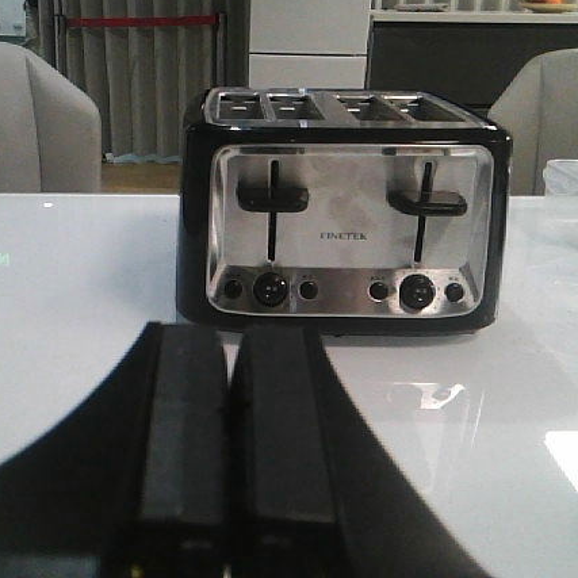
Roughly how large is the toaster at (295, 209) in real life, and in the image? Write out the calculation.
True size ≈ 24.6 cm
Edges: (180, 205), (504, 218)
Size in pixels = √((504 - 180)² + (218 - 205)²) = 324 px
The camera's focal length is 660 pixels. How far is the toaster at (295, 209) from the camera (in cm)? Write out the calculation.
Depth = focal length × true size / size in pixels = 660 × 24.6 / 324 = 50.1 cm
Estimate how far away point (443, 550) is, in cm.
6.7
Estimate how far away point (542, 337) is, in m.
0.547
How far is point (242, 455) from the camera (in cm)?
8.4
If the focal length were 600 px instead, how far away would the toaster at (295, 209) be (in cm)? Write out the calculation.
Depth = focal length × true size / size in pixels = 600 × 24.6 / 324 = 45.6 cm
